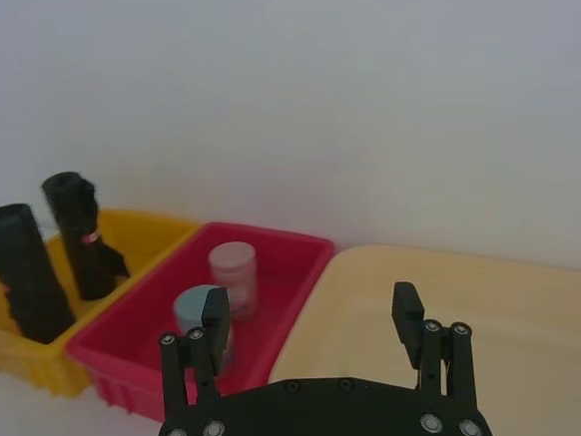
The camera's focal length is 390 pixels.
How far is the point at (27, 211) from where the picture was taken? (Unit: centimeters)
36.6 centimetres
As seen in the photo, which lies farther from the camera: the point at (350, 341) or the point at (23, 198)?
the point at (23, 198)
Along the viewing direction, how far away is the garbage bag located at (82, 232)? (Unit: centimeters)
46.0 centimetres
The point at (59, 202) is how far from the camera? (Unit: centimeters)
43.4 centimetres
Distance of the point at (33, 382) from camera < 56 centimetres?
yes
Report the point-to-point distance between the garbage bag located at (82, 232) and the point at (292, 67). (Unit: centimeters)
30.7 centimetres
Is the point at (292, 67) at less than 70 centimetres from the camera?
yes
